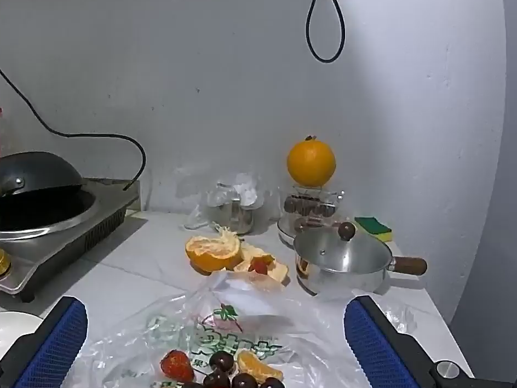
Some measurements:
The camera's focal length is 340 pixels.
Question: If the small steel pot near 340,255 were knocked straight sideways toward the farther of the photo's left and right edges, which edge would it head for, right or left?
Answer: left

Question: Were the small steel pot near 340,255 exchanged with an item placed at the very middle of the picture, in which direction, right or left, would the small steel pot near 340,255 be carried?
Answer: left

